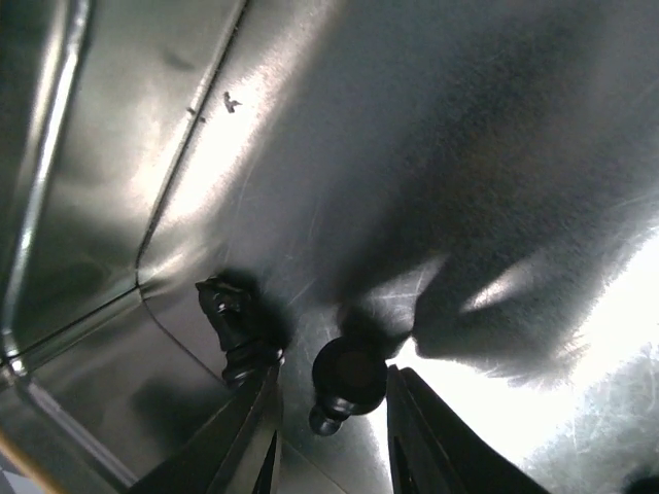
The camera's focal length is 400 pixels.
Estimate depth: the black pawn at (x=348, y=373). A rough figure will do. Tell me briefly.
Roughly 10 centimeters.
